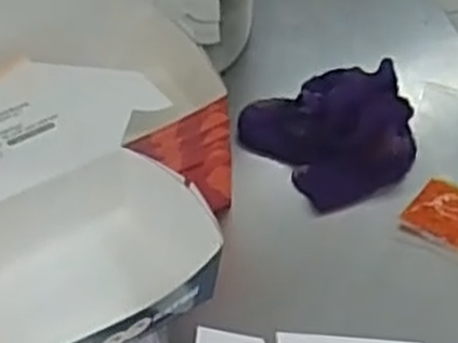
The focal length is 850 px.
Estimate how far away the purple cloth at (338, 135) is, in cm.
76.0
